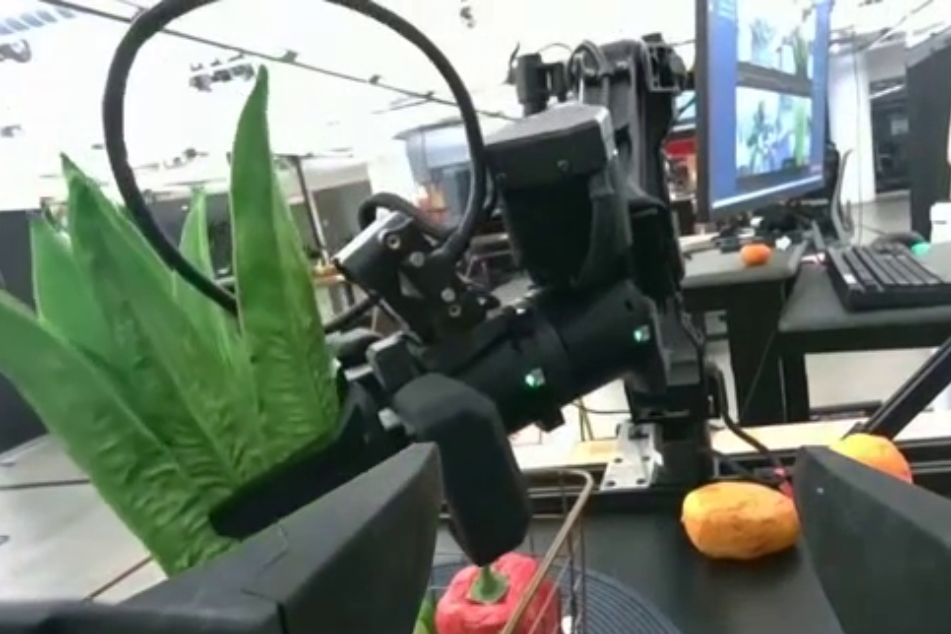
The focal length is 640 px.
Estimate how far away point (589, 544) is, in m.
0.564
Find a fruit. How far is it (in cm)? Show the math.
Position in the image: (739, 518)
Edge pixels: (740, 481), (740, 558)
Span in pixels = 558 - 481 = 77 px
Actual span: about 6.1 cm
Depth = focal length * actual span / span in pixels = 640 * 6.1 / 77 = 50.7 cm
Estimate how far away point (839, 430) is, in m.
0.683
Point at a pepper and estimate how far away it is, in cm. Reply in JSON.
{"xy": [481, 601], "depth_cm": 39.3}
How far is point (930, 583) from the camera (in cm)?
7.3
